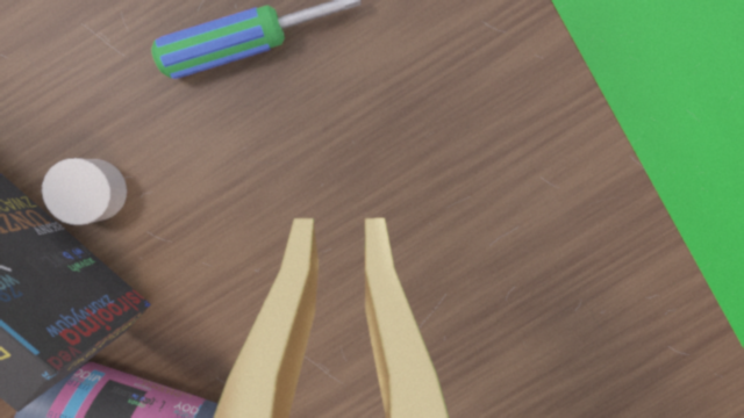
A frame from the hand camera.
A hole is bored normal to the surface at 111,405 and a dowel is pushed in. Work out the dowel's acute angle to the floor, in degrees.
39
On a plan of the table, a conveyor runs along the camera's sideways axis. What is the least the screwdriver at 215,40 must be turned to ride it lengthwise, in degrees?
17
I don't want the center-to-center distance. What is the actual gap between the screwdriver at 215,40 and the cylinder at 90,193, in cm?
7
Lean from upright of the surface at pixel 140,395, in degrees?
15
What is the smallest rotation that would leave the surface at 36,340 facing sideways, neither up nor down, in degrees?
0
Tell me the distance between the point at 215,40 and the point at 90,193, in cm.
12
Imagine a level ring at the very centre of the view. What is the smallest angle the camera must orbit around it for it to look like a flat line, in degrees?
84
